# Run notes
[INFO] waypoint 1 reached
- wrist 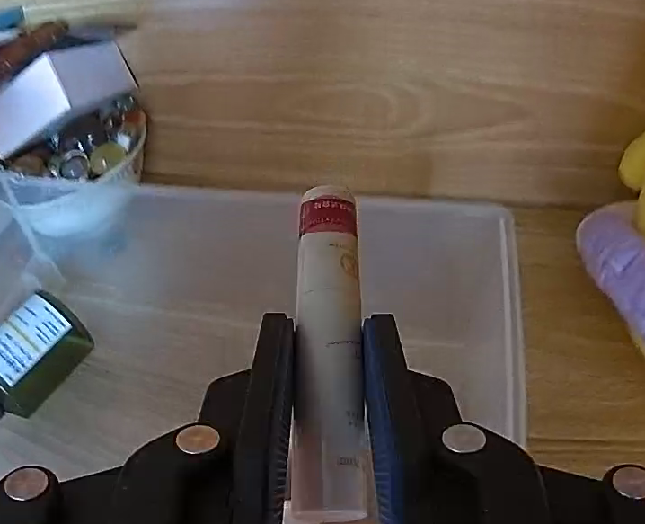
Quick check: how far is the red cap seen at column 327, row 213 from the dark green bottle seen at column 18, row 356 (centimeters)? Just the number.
16.8
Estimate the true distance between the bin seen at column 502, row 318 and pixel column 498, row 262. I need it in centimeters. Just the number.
2.7
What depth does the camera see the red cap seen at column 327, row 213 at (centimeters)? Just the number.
14.1
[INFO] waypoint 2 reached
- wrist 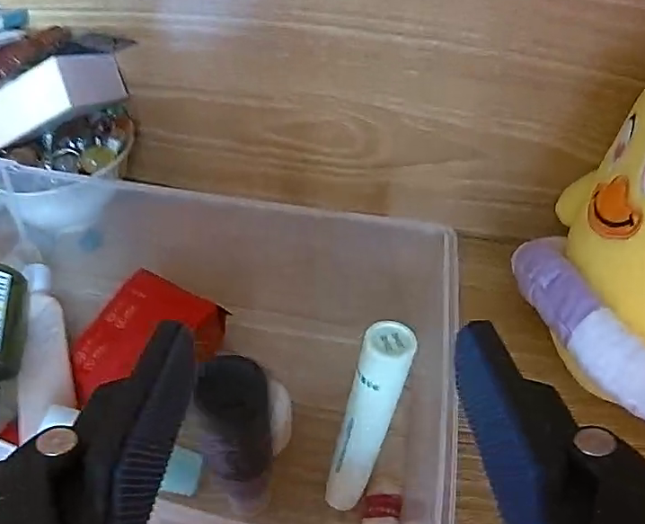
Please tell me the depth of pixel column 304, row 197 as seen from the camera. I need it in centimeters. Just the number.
38.6
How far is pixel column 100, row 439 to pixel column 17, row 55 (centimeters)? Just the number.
30.0
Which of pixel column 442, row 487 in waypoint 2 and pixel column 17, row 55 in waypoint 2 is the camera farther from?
pixel column 17, row 55 in waypoint 2
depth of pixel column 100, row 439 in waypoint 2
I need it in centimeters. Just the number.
7.7
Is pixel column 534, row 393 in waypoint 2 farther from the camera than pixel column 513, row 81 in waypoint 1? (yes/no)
no
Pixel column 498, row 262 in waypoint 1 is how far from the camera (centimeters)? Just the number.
20.1
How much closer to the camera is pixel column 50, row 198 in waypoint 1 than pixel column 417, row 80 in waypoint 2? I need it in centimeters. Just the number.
5.4
